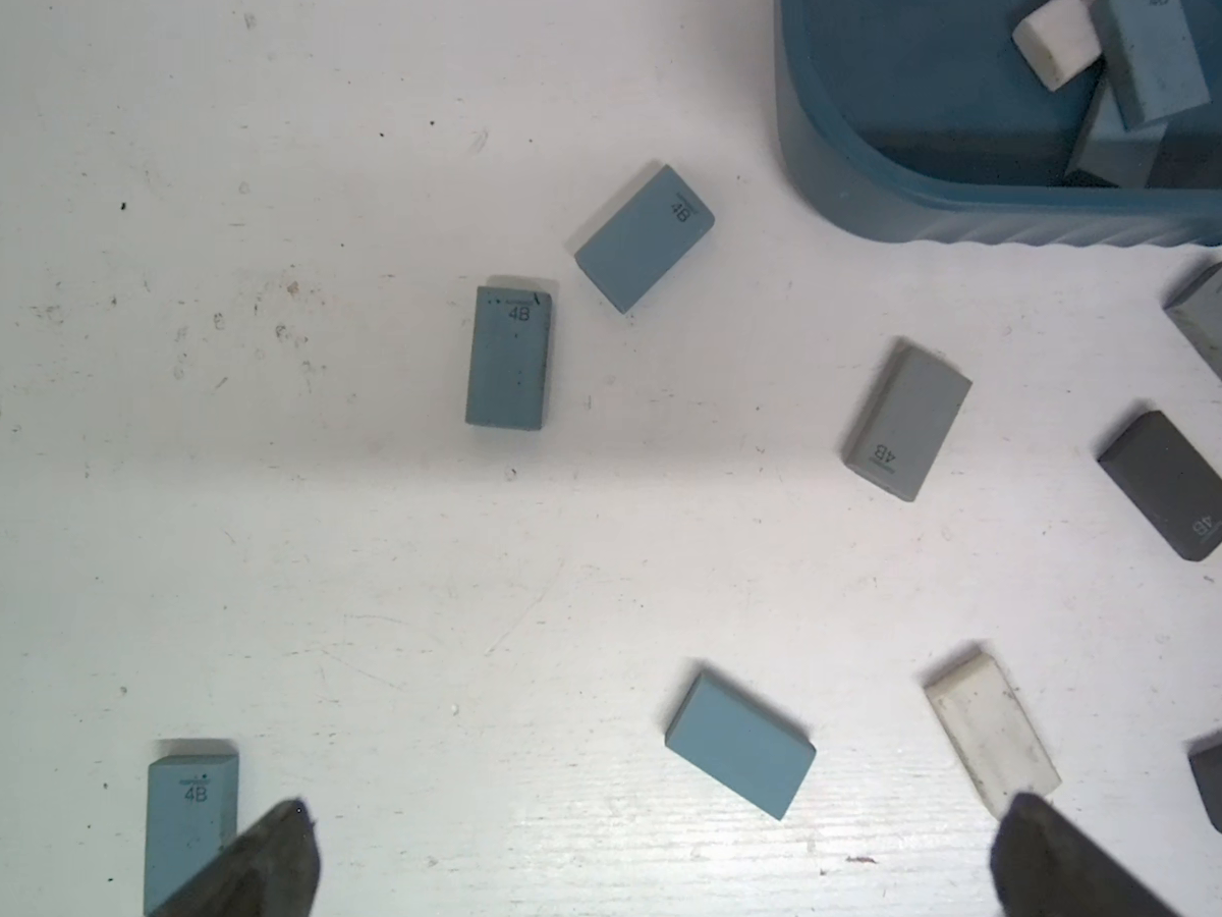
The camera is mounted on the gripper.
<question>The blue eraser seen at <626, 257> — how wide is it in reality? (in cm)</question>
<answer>2.5 centimetres</answer>
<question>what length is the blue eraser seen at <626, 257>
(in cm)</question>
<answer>4.5 centimetres</answer>
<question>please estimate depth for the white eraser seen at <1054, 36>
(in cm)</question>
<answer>23.6 centimetres</answer>
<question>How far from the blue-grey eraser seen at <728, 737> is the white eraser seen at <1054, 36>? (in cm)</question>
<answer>25.0 centimetres</answer>
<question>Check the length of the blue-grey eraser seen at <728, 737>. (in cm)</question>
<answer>4.5 centimetres</answer>
